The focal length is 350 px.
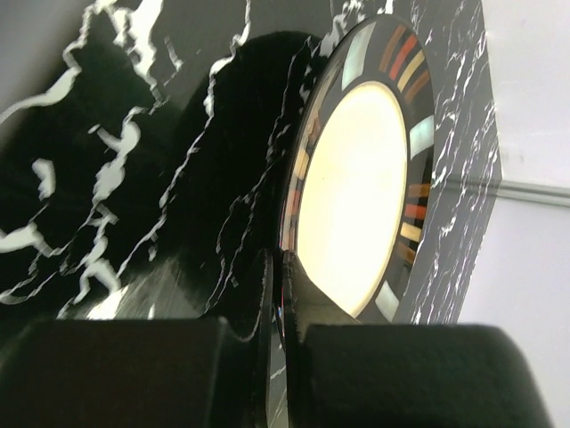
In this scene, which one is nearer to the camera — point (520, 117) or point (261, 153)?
point (261, 153)

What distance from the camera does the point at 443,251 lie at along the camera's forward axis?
47.4cm

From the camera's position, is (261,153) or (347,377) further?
(261,153)

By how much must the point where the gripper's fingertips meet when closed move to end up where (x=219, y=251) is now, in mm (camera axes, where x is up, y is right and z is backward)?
(2, -30, -20)

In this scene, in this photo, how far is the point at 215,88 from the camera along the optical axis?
0.148 meters

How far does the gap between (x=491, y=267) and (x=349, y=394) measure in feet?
2.497

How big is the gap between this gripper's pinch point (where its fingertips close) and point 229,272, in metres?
0.039

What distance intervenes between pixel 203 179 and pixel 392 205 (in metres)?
0.169

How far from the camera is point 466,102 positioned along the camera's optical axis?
0.418m

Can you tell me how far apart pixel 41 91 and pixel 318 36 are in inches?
5.57

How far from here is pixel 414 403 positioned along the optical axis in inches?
1.17

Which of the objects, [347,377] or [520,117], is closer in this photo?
[347,377]

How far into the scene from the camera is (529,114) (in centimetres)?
51.9

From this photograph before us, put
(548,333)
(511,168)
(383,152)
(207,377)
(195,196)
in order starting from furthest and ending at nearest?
(511,168) > (548,333) > (383,152) > (195,196) > (207,377)

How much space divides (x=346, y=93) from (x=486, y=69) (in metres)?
0.381

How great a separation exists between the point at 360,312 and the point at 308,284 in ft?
0.564

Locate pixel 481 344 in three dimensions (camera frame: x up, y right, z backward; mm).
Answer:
(-12, 19, -33)

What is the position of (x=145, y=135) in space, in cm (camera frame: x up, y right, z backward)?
(3.1, -5.3, -12.9)

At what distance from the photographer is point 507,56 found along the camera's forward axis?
442 millimetres

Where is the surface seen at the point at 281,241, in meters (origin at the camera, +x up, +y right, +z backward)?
(-0.010, -0.002, -0.140)

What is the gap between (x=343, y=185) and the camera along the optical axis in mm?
224

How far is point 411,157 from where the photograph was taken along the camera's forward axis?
0.268m

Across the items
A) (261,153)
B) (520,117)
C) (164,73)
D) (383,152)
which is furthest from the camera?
(520,117)

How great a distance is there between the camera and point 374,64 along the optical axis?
0.637ft

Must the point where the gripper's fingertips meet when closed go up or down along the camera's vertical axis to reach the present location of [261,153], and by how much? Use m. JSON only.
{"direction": "up", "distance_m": 0.051}

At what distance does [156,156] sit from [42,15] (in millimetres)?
53

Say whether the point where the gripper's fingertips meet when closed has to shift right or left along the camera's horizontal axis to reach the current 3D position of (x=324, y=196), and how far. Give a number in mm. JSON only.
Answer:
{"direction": "right", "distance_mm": 25}
